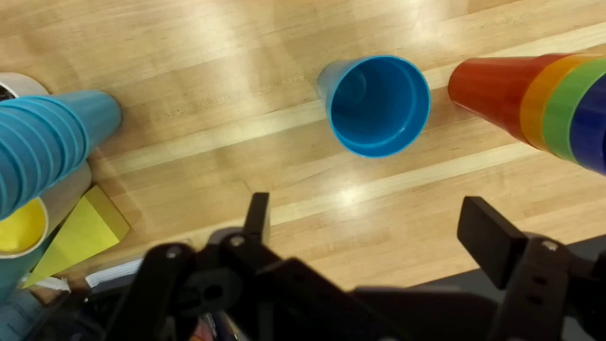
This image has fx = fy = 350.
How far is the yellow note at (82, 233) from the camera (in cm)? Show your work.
Actual size ≈ 14.2 cm
Edges: (28, 279), (115, 207)
Size in pixels = √((115 - 28)² + (279 - 207)²) = 113 px
Depth = focal length × actual size / size in pixels = 350 × 14.2 / 113 = 44.0 cm
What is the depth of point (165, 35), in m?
0.395
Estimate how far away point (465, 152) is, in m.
0.486
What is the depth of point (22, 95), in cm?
36.3
